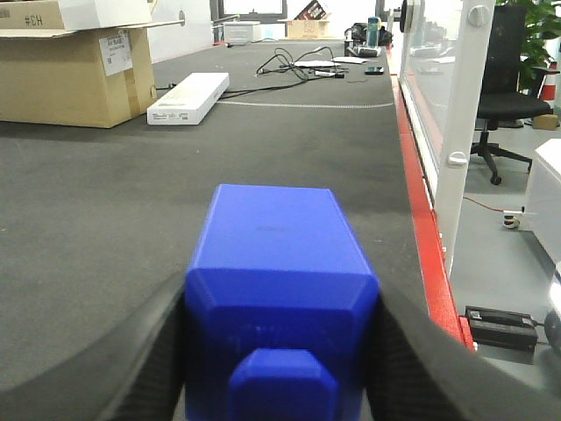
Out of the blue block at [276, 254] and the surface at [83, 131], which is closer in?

the blue block at [276, 254]

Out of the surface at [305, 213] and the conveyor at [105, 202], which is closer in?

the surface at [305, 213]

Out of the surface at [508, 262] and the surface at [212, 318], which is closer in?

the surface at [212, 318]

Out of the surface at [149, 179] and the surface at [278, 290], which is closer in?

the surface at [278, 290]

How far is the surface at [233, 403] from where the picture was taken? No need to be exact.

0.09 m

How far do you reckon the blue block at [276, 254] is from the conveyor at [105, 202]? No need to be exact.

0.71 m

